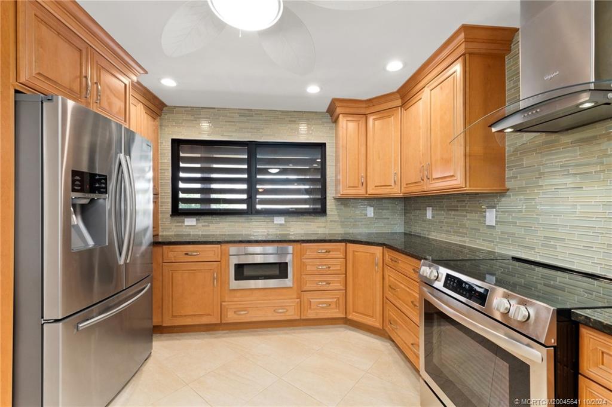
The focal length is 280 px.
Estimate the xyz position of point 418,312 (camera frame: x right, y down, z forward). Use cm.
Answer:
(81, 78, 203)

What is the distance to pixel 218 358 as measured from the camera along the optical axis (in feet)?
7.73

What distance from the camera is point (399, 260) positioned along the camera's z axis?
2.34 metres

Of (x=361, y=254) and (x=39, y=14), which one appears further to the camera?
(x=361, y=254)

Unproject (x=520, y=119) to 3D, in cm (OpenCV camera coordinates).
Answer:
(101, -39, 133)

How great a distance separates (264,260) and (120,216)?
139cm

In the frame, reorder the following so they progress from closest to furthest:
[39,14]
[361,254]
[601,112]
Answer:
[601,112] → [39,14] → [361,254]

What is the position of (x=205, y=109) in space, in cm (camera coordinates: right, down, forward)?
(-119, -112, 334)

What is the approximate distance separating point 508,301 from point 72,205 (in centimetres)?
222

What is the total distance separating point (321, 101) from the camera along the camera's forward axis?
3141 mm

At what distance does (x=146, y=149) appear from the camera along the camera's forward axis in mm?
2203

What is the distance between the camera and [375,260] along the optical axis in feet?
8.97

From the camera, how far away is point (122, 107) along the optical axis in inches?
86.8

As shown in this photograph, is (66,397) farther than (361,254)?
No

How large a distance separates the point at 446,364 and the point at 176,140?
329cm

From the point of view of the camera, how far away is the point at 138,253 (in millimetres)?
2088

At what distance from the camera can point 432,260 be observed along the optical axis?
1722 mm

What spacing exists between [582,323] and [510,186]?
1.24m

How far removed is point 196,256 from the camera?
9.18 ft

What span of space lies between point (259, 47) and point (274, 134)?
56.5 inches

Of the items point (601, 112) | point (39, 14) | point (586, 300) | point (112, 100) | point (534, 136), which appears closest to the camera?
point (586, 300)

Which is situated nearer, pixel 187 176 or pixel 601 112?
pixel 601 112

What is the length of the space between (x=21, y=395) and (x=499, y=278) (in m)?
2.38
